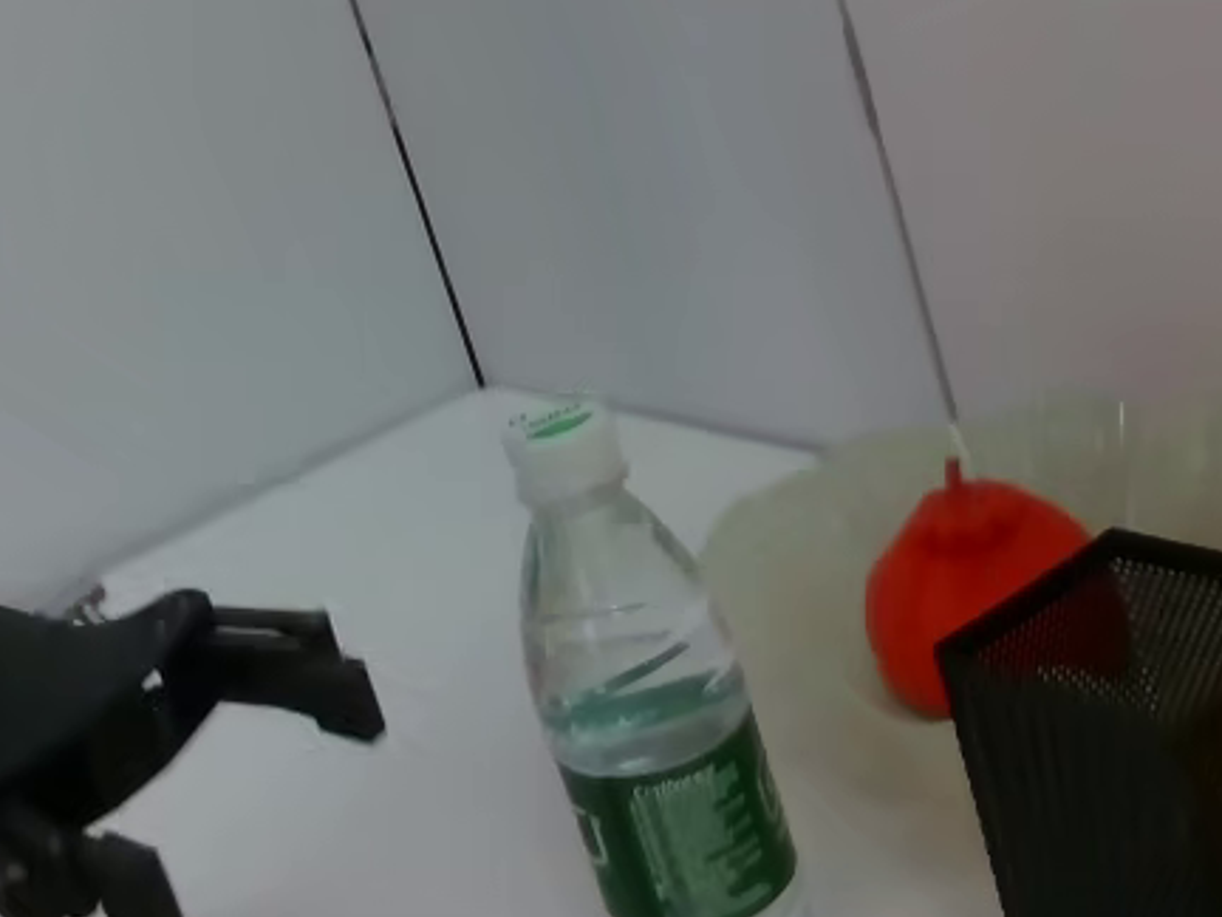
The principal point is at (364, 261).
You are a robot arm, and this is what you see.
1. Where is the bottle located with respect to the camera? Answer as x, y, z in millimeters, with axes x forward, y right, z up.
(472, 74, -110)
